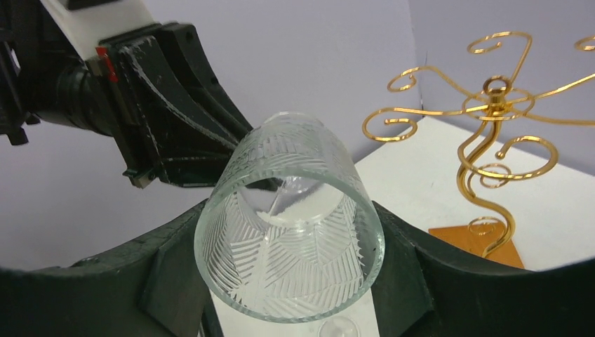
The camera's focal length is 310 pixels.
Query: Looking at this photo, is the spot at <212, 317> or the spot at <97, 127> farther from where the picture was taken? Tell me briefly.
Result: The spot at <212, 317>, by depth.
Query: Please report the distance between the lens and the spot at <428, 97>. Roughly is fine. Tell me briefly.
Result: Depth: 32 in.
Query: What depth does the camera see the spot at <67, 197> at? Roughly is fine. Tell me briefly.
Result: It's roughly 21 in from the lens.
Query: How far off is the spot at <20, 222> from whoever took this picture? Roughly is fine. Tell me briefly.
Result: Estimated at 20 in.
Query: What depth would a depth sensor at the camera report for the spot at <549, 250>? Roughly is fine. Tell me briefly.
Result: 18 in, roughly.
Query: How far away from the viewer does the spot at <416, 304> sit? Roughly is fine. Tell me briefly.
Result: I'd say 3 in.
